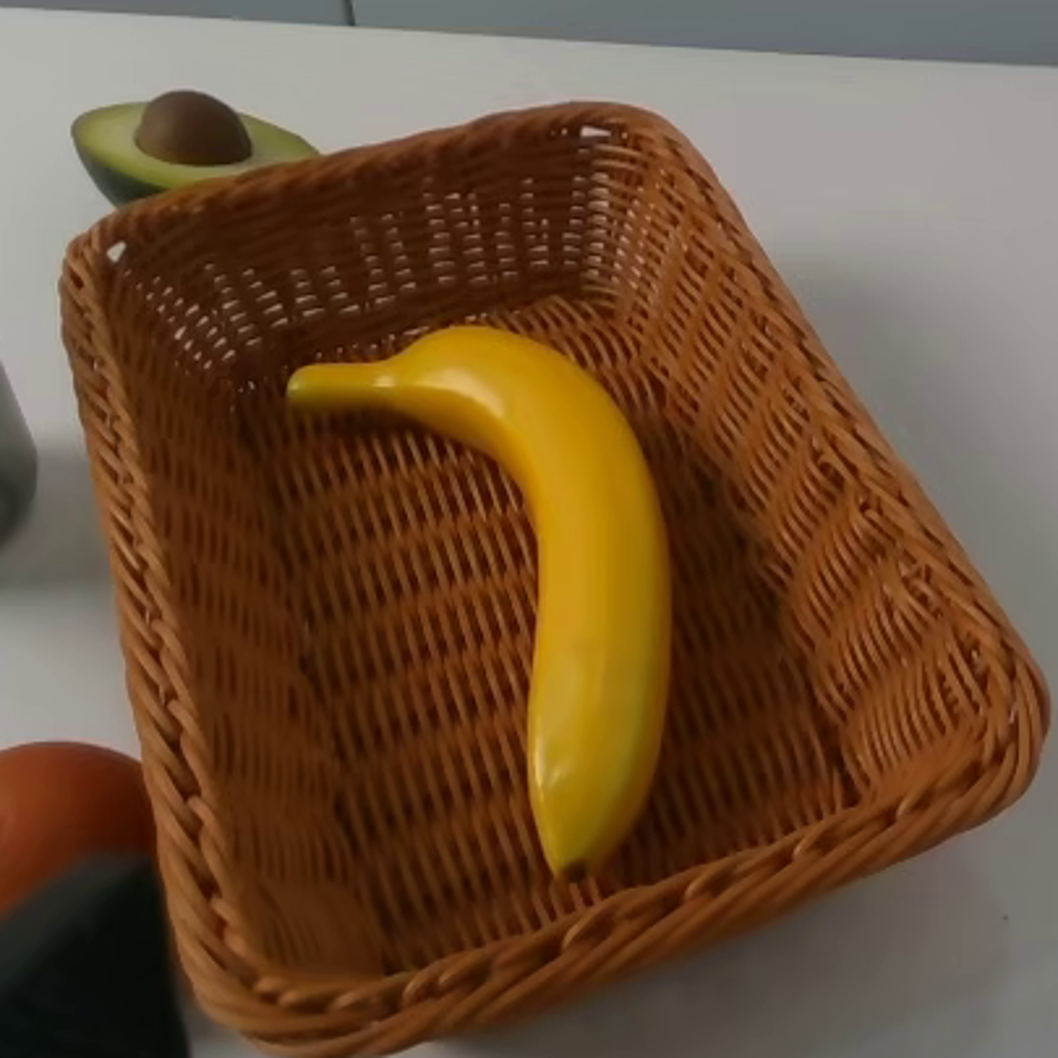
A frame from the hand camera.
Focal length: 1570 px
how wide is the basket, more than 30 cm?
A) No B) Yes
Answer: A
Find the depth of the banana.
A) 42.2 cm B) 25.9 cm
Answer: A
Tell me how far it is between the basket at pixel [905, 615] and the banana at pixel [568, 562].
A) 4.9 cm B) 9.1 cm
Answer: B
